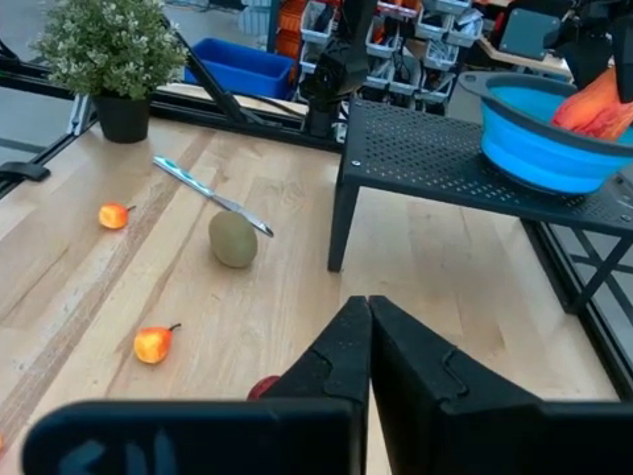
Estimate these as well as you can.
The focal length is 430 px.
Query: How far away from the viewer does pixel (613, 293) sit? (in meters) A rough figure will do.
Result: approximately 1.98 m
Query: Tell me how far into the scene pixel (558, 63) sits, measured from the camera. (in meters) A rough figure will do.
Result: approximately 2.02 m
Query: Which of these two is further from the camera: pixel (235, 148), pixel (609, 132)?
Result: pixel (235, 148)
